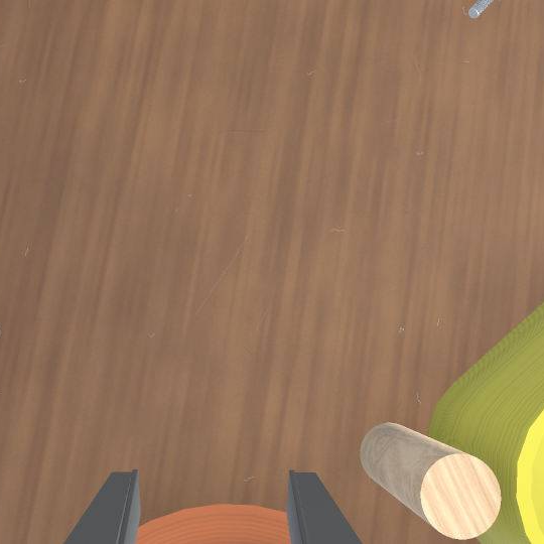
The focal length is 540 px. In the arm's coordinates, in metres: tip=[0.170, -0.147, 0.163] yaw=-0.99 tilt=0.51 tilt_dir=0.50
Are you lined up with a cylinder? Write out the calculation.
Cylinder: pixel (432, 480)
Where the gripper would land: (201, 415)
Gap right in the image ~ 0.067 m
Gap up in the image ~ -0.011 m
Image right, in the arm's axes = (cos(yaw), sin(yaw)) = (cos(-0.99), sin(-0.99)) = (0.549, -0.836)
Image up, in the arm's axes = (-sin(yaw), cos(yaw)) = (0.836, 0.549)
Move = gap right * image right + gap up * image up = 0.067 * (0.549, -0.836) + (-0.011) * (0.836, 0.549) = (0.028, -0.062) m
Target = tip + move = (0.170, -0.147) + (0.028, -0.062) = (0.198, -0.209) m
Distance to move = sqrt(0.028**2 + (-0.062)**2) = 0.068 m
Lined up (within 0.02 m)? 0.068 >= 0.02, so no
